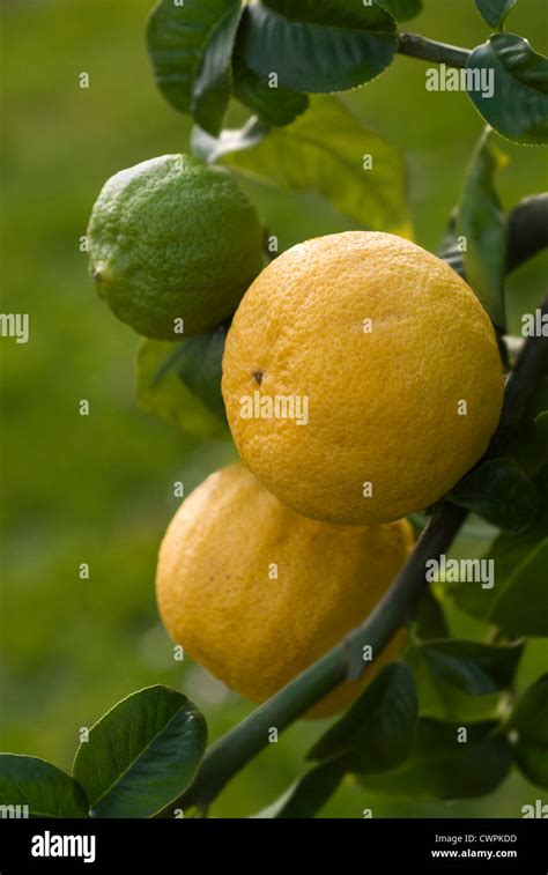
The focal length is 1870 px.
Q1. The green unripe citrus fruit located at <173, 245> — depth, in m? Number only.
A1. 0.626

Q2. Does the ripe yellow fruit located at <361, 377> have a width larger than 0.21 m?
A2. no

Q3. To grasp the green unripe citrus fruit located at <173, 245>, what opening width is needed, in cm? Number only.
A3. 6.2

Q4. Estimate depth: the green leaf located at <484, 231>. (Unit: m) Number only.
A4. 0.678

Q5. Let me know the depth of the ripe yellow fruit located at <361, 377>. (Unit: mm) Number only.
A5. 576

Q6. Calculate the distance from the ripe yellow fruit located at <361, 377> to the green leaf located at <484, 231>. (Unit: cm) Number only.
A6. 12.7

